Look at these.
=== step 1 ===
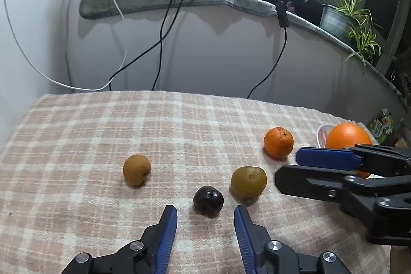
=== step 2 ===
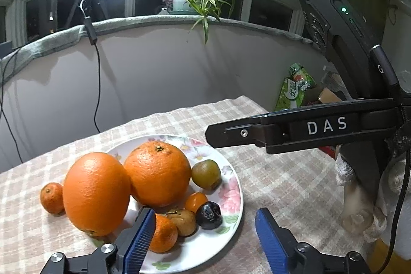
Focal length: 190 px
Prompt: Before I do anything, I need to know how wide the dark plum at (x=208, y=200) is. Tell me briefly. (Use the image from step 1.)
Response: That'd be about 26 millimetres.

